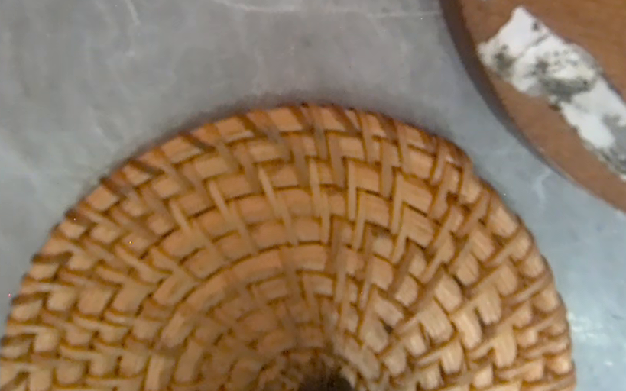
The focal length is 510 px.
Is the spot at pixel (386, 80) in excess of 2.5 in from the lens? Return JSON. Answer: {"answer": true}
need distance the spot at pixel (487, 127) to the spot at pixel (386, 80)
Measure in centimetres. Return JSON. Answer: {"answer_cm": 2.1}
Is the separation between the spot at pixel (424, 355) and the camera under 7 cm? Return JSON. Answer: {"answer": false}
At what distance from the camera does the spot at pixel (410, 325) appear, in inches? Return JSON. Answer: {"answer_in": 3.8}
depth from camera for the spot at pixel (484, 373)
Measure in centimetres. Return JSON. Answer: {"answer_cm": 10.1}
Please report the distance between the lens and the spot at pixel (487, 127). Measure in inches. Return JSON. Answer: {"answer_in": 3.7}
